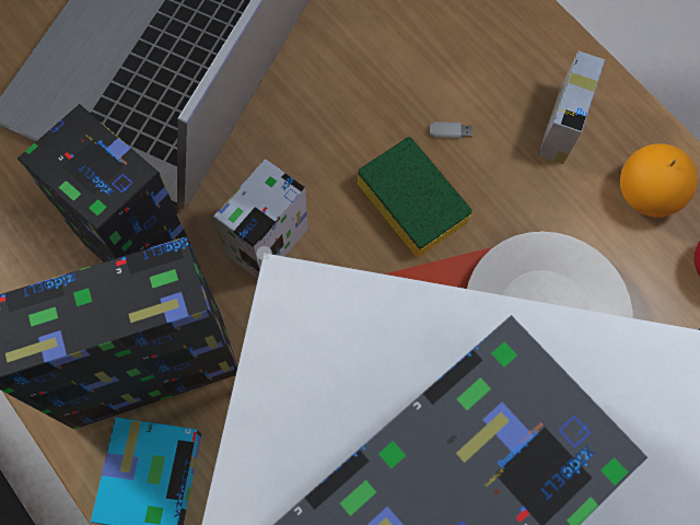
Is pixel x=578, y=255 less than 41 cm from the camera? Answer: No.
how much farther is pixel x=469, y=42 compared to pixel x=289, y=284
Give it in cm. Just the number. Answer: 42.1
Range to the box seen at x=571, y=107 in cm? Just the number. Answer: 80.9
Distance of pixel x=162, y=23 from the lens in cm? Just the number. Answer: 89.6
